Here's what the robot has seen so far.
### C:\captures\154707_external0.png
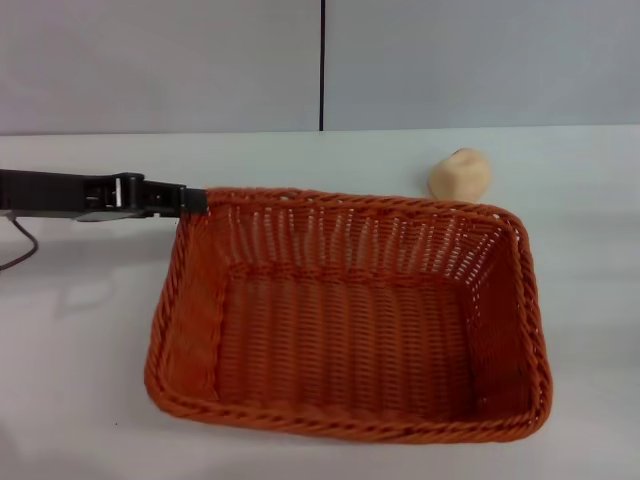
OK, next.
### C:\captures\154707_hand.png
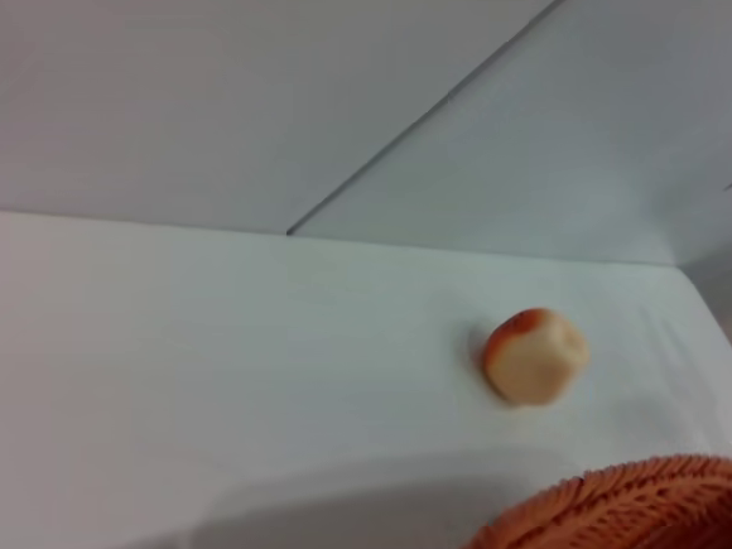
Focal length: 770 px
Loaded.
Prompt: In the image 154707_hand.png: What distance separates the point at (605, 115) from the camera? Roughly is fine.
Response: 430 mm

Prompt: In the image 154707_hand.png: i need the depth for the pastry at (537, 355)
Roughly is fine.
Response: 453 mm

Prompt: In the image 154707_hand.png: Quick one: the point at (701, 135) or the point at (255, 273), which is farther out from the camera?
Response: The point at (701, 135)

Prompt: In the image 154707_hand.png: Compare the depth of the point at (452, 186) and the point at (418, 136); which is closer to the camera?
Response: The point at (418, 136)

